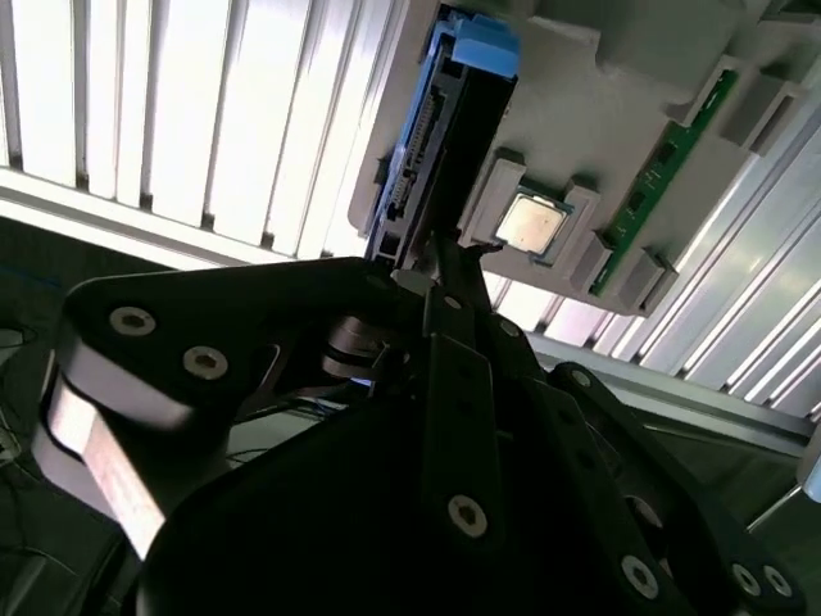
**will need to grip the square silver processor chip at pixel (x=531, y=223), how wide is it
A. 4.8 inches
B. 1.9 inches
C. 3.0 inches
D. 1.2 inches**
D

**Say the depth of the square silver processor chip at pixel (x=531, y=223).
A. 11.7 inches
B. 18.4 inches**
A

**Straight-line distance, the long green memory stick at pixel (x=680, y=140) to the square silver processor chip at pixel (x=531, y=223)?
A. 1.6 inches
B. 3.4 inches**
B

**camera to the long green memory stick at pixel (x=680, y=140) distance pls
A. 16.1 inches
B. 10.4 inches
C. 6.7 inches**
B

